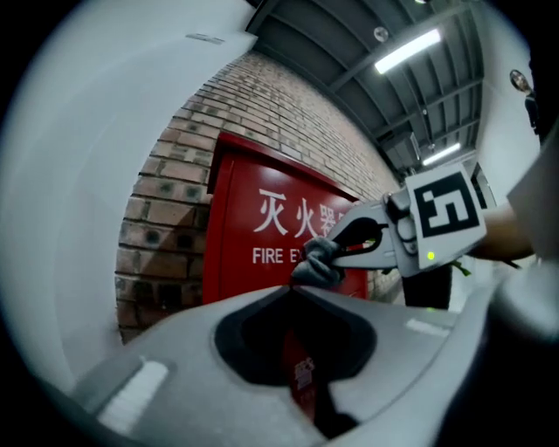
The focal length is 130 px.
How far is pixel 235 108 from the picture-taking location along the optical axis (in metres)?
0.447

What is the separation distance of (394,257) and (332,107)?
6.461 feet

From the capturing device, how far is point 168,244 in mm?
238

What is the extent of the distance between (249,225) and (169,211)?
255mm

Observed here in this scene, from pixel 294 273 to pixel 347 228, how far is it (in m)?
0.096

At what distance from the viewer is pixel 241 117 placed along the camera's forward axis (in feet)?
1.482

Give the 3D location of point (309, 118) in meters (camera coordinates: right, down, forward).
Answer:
(0.185, -0.741, 0.792)

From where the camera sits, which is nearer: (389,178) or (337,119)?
(337,119)

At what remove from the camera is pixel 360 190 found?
89.8 centimetres

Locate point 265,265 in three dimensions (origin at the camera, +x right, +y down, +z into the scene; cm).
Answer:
(-2.1, 5.3, 15.0)

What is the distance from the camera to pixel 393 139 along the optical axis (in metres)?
2.021

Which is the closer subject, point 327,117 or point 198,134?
point 198,134

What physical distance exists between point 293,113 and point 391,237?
2.944ft

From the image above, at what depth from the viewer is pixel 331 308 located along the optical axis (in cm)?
6.6

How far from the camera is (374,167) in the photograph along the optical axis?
1484 mm

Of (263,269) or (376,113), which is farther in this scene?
(376,113)

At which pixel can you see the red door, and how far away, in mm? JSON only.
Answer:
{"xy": [254, 237], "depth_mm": 152}

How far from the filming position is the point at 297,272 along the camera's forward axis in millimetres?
153
